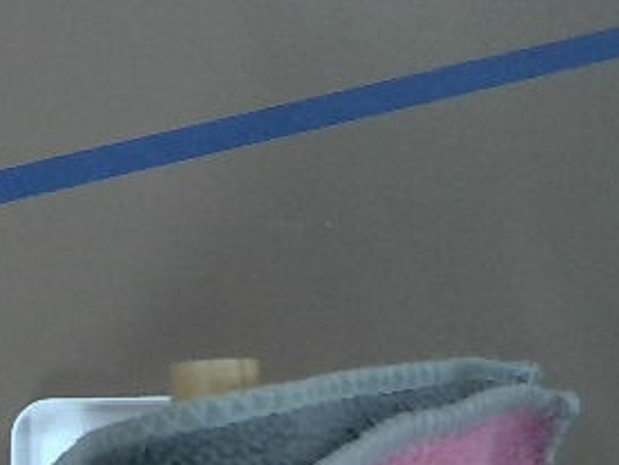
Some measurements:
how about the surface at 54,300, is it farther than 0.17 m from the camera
Yes.

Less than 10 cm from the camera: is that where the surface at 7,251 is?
No.

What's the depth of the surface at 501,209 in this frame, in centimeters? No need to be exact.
~33 cm.

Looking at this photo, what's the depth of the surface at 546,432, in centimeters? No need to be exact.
~20 cm.

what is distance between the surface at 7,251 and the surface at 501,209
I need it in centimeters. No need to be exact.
~15 cm.

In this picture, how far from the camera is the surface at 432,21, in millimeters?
~340 mm.

